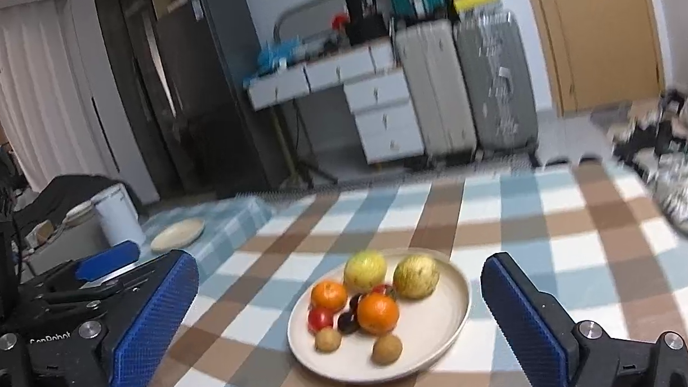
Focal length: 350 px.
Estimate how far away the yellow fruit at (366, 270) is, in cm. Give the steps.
Actual size ~ 4.9 cm
Endpoints: (344, 270), (385, 270)
Size in the image = 385 - 344 = 41 px
Distance from the camera = focal length * actual size / size in the image = 350 * 4.9 / 41 = 41.8 cm
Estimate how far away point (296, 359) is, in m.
0.327
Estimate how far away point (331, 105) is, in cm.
247.6
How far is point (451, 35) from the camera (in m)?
1.651
